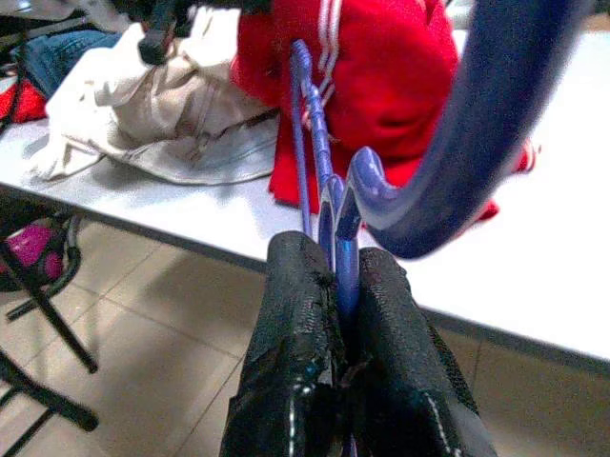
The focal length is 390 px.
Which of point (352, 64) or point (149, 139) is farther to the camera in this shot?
point (149, 139)

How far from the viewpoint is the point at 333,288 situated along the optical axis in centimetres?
7.2

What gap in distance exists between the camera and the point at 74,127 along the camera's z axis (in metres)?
0.362

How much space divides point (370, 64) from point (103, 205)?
0.237m

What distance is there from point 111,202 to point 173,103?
98 mm

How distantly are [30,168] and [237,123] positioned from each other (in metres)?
0.211

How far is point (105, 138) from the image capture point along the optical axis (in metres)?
0.342

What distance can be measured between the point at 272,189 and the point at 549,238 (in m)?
0.197

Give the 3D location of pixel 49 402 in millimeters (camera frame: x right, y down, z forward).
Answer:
(-618, 430, 910)

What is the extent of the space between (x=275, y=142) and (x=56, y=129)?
0.225m

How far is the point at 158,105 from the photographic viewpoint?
12.71 inches

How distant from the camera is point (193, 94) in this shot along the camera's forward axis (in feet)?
1.076

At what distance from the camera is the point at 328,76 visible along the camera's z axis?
9.08 inches

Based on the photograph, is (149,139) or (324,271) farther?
(149,139)

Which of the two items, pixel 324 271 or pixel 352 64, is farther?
pixel 352 64

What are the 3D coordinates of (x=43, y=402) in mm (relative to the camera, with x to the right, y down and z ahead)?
(-634, 431, 913)

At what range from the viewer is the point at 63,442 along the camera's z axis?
850 millimetres

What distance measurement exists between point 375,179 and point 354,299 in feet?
0.077

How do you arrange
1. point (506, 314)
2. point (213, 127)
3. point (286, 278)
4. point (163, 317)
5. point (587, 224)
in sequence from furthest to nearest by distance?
point (163, 317) > point (213, 127) > point (587, 224) > point (506, 314) > point (286, 278)

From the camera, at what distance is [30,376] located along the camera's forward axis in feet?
3.296

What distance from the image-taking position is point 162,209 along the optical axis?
0.297m

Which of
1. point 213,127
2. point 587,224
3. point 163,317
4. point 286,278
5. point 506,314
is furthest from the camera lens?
point 163,317

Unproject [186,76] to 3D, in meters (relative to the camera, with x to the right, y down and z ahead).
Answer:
(-0.101, -0.123, 0.320)
